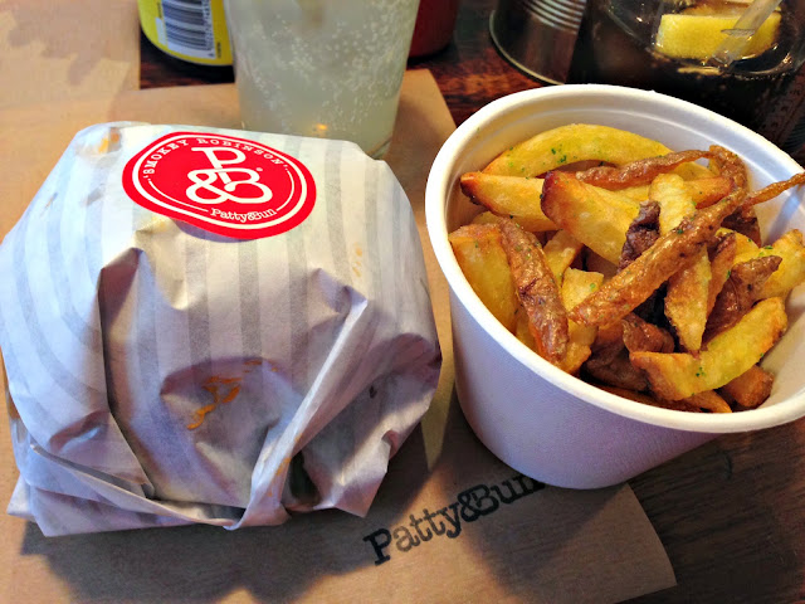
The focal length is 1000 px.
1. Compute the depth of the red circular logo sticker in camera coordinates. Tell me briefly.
Close to 10.9in.
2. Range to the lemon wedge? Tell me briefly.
13.6in from the camera.
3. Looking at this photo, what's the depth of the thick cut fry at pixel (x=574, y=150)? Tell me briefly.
About 12.4in.
